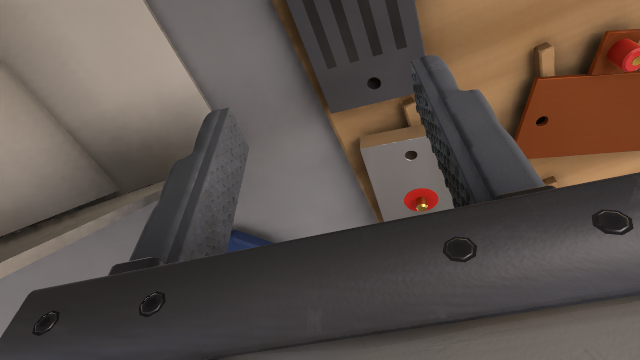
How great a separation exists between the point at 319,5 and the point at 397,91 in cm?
6.0

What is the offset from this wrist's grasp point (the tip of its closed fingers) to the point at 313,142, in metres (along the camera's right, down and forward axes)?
(-0.006, 0.003, 0.107)

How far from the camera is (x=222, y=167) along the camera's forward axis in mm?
129

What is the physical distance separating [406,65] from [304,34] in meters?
0.053

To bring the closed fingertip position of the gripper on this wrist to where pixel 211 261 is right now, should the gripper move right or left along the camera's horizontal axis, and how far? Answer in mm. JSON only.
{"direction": "left", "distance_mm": 21}

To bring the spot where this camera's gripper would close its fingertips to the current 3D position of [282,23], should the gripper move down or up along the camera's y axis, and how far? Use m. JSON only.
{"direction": "up", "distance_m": 0.052}

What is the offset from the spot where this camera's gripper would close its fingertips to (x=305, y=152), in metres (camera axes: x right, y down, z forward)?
(-0.011, 0.009, 0.111)

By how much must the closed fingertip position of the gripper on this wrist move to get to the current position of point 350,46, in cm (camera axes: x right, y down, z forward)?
(1.4, -3.9, 4.7)

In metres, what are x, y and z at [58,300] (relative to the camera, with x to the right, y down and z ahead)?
(-0.048, 0.022, 0.074)

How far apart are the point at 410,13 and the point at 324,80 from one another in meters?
0.054

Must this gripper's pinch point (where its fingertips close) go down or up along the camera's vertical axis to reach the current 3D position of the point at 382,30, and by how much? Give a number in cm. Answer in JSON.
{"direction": "up", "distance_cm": 4.4}

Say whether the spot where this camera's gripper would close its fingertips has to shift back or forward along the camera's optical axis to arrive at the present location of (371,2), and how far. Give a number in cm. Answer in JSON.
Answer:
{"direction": "forward", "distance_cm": 3.2}

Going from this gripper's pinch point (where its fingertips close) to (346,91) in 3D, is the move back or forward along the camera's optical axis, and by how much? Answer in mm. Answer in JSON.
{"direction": "forward", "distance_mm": 65}

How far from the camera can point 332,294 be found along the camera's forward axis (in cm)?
5.9

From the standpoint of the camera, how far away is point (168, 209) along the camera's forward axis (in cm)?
10.8

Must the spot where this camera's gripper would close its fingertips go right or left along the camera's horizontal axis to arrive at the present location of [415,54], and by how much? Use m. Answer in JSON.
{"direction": "right", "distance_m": 0.046}

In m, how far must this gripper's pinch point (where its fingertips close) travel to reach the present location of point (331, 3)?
0.064

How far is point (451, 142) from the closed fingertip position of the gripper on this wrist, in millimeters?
63

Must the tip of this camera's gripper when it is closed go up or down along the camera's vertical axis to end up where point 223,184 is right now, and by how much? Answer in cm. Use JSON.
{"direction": "down", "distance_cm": 2.9}

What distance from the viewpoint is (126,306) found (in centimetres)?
6.8
